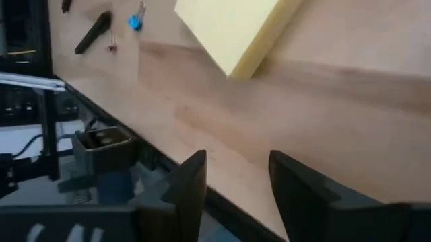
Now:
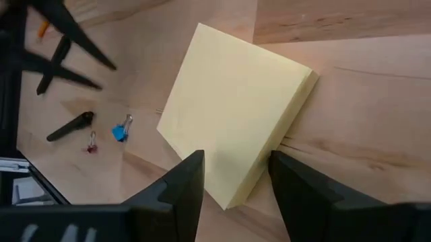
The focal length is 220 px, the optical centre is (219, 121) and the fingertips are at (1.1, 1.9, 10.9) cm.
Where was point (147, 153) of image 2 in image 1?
[161, 36]
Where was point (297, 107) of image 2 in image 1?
out of view
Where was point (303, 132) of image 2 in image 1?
out of view
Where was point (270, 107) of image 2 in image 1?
out of view
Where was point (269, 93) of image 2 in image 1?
out of view
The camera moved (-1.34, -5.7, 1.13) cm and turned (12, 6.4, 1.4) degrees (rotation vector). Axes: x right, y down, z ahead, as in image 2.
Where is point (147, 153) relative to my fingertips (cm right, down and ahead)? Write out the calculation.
Match in image 1: (161, 36)
Lens distortion: small
Without the rotation = (161, 36) rotated by (-12, -6.4, -1.4) degrees = (136, 85)
Disparity in y = 85 - 153 = -68 px
Pixels from centre = 85 - 121 = -36 px
Depth = (focal length * move down - pixels from centre * move ahead) / disparity = (220 * (-5.7) - (-36) * 1.13) / (-68) = (-1254 - (-40.68)) / (-68) = -1213.32 / (-68) = 17.8 cm
Right of the camera = (x - centre x) * depth / focal length = (147 - 219) * 17.8 / 220 = -5.8 cm
Down from the camera = (y - centre y) * depth / focal length = (153 - 121) * 17.8 / 220 = 2.6 cm
From the fingertips = (right, down, depth) - fingertips = (-5.8, 2.6, 17.8) - (1.1, 1.9, 10.9) = (-6.9, 0.7, 6.9) cm
If I closed now, would that point be between the fingertips? no
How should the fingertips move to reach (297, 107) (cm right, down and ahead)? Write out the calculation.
Match in image 1: out of view, so can't triangulate
Depth by eye ~ 9.8 cm
Right of the camera = (x - centre x) * depth / focal length = (297 - 219) * 9.8 / 220 = 3.5 cm
Down from the camera = (y - centre y) * depth / focal length = (107 - 121) * 9.8 / 220 = -0.6 cm
From the fingertips = (right, down, depth) - fingertips = (3.5, -0.6, 9.8) - (1.1, 1.9, 10.9) = (2.4, -2.5, -1.1) cm
If I closed now, would that point be between the fingertips? no
